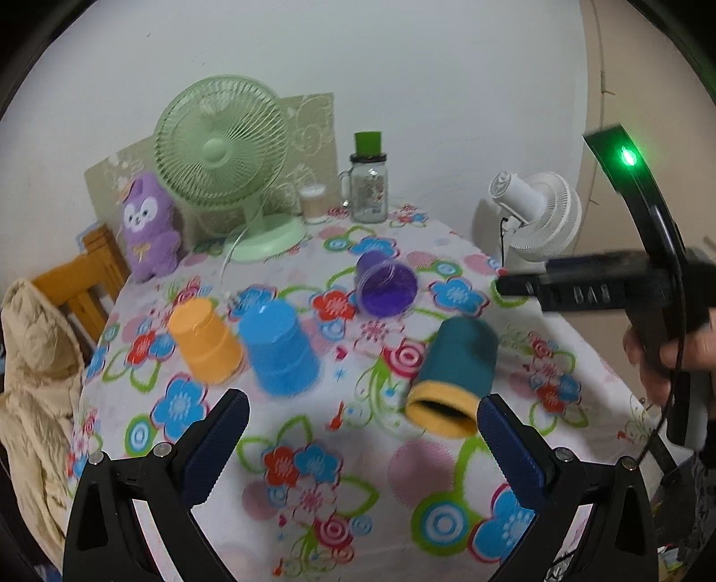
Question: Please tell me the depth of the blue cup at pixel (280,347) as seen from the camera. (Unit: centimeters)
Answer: About 21.4cm.

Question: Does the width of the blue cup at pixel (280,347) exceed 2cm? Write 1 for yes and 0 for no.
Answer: 1

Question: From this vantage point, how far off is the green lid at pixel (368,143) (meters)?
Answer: I'd estimate 0.442m.

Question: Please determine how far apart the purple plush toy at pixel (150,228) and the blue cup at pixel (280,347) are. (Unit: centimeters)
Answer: I'd say 43.0cm.

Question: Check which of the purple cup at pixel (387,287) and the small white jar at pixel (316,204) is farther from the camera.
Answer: The small white jar is the farther one.

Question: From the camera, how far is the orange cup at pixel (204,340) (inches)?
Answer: 9.1in or so.

